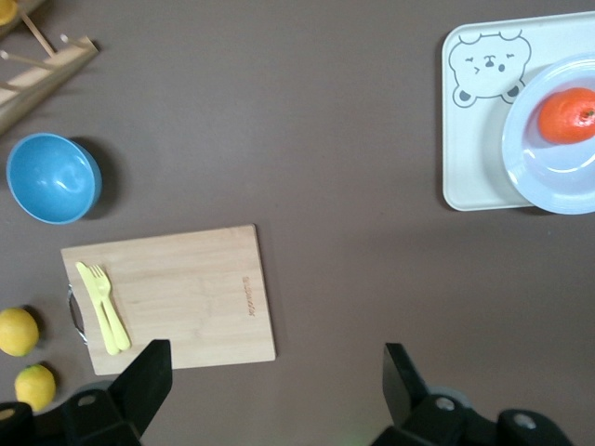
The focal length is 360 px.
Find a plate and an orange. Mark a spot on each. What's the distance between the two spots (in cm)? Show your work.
Plate: pixel (549, 181), depth ≈ 54.8 cm
Orange: pixel (566, 114), depth ≈ 48.9 cm
Offset across the image ≈ 8.6 cm
Depth offset = 54.8 − 48.9 = 5.9 cm
Distance = √(offset across the image² + depth offset²) = √(8.6² + 5.9²) = 10.4 cm
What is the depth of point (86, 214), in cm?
59.5
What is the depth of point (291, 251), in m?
0.591
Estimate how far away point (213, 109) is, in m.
0.553
